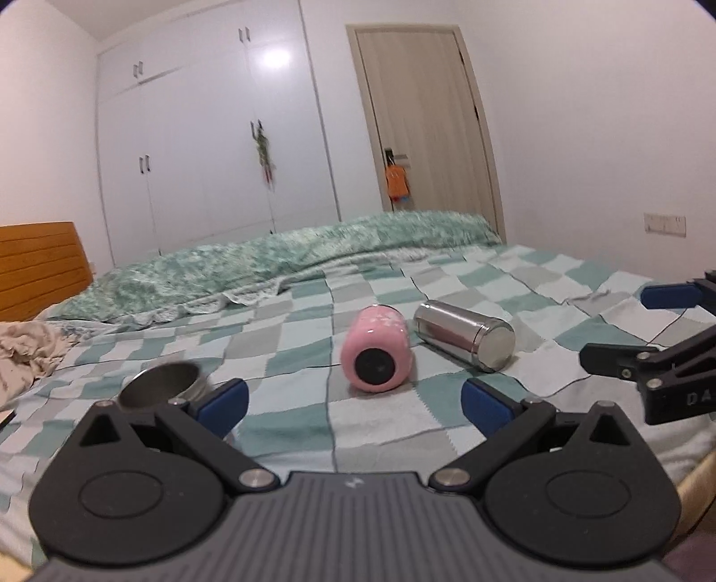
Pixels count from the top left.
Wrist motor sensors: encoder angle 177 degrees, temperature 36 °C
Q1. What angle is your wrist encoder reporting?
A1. My wrist encoder is reporting 177 degrees.

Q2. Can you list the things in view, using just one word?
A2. Bedroom

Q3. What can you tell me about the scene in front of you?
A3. I'm looking across a bed with a checked sheet, where a pink rounded object and some shiny metal containers are resting. Behind it are tall white cupboards and a wooden door with something orange hanging from its handle. Black gripper parts with blue pads are in the foreground.

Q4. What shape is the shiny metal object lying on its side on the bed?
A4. A cylinder

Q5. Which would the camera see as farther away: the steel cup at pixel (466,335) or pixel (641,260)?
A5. pixel (641,260)

